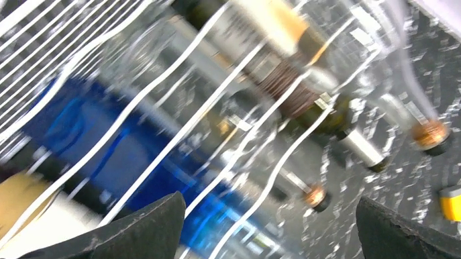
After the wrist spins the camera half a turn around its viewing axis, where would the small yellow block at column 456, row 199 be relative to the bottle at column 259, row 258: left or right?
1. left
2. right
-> 1
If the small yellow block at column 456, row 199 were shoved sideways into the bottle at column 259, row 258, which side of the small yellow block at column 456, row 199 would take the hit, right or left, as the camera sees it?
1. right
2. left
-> 2
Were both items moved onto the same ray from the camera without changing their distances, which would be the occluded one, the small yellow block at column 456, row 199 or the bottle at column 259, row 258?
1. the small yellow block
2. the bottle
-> 1
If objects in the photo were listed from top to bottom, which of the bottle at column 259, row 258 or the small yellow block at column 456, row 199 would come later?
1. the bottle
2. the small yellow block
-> 1
